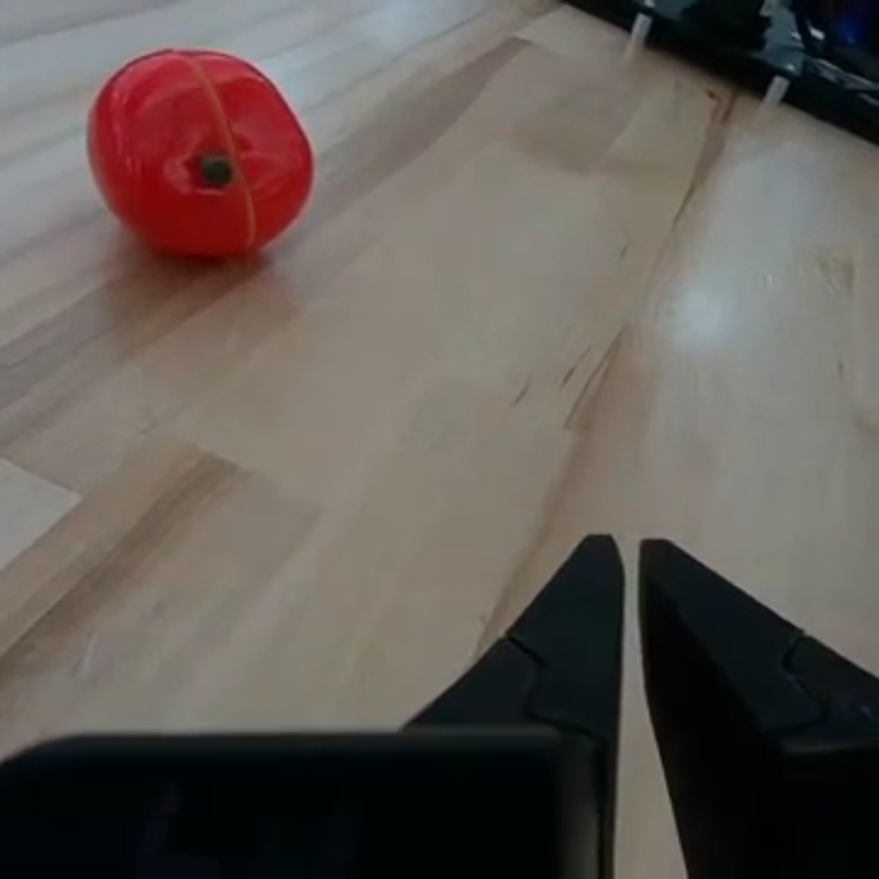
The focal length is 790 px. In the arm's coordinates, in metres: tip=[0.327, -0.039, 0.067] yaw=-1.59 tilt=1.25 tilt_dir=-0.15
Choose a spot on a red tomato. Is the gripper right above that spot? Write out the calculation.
Red tomato: pixel (196, 142)
Going straight down, the gripper lands at: (474, 817)
Offset right in the picture ≈ -0.105 m
Offset up in the picture ≈ 0.143 m
Picture right, in the arm's axes = (cos(yaw), sin(yaw)) = (cos(-1.59), sin(-1.59)) = (-0.019, -1.000)
Picture up, in the arm's axes = (-sin(yaw), cos(yaw)) = (1.000, -0.019)
Move = offset right × picture right + offset up × picture up = -0.105 × (-0.019, -1.000) + 0.143 × (1.000, -0.019) = (0.145, 0.102) m
Goal = tip + move = (0.327, -0.039) + (0.145, 0.102) = (0.472, 0.063) m
Distance to move = √(0.145² + 0.102²) = 0.177 m
Lined up (within 0.02 m)? 0.177 ≥ 0.02, so no
